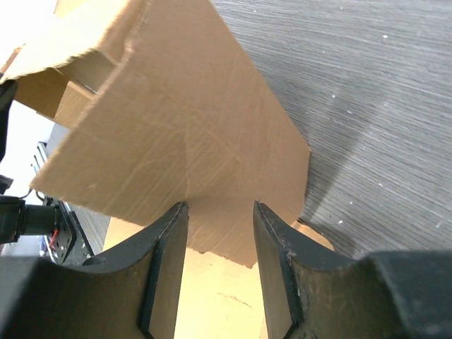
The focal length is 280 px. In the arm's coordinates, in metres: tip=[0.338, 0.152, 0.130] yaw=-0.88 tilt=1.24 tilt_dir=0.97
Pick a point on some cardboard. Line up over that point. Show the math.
Cardboard: pixel (182, 123)
Going straight down, the gripper lands at: (305, 221)
Offset right in the image ~ 0.011 m, ignoring height (the point only appears left of the landing spot because of the viewpoint)
Offset up in the image ~ 0.032 m
Image right, in the arm's axes = (cos(yaw), sin(yaw)) = (cos(-0.88), sin(-0.88)) = (0.637, -0.771)
Image up, in the arm's axes = (-sin(yaw), cos(yaw)) = (0.771, 0.637)
Move = offset right * image right + offset up * image up = 0.011 * (0.637, -0.771) + 0.032 * (0.771, 0.637) = (0.032, 0.012) m
Goal = tip + move = (0.338, 0.152) + (0.032, 0.012) = (0.370, 0.164) m
Distance to move = sqrt(0.032**2 + 0.012**2) = 0.034 m
Lined up before the move (within 0.02 m)? 0.034 >= 0.02, so no
